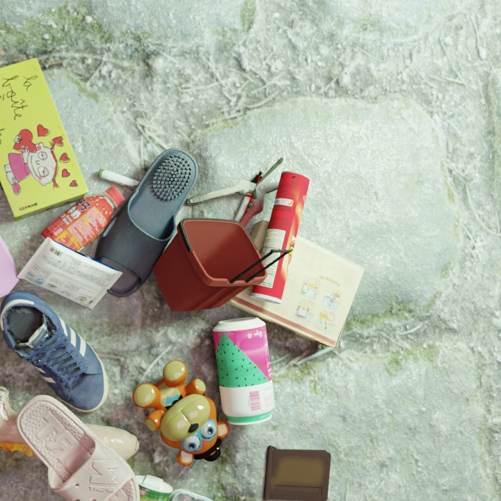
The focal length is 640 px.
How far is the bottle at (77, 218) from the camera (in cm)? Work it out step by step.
Opposite edges: (55, 241), (118, 189)
Actual size across the view ≈ 13.0 cm
Size in pixels = √((118 − 55)² + (241 − 189)²) = 82 px
Depth = focal length × actual size ÷ size in pixels = 640 × 13.0 ÷ 82 = 101.5 cm
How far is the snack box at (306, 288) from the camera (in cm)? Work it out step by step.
Opposite edges: (250, 235), (360, 283)
Actual size across the view ≈ 20.8 cm
Size in pixels = √((360 − 250)² + (283 − 235)²) = 120 px
Depth = focal length × actual size ÷ size in pixels = 640 × 20.8 ÷ 120 = 110.9 cm
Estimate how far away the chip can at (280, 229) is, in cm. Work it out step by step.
Opposite edges: (296, 172), (264, 300)
Actual size across the view ≈ 21.6 cm
Size in pixels = √((296 − 264)² + (300 − 172)²) = 132 px
Depth = focal length × actual size ÷ size in pixels = 640 × 21.6 ÷ 132 = 104.7 cm
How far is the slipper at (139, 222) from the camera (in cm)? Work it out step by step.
Opposite edges: (190, 154), (108, 293)
Actual size across the view ≈ 25.7 cm
Size in pixels = √((190 − 108)² + (293 − 154)²) = 161 px
Depth = focal length × actual size ÷ size in pixels = 640 × 25.7 ÷ 161 = 102.2 cm
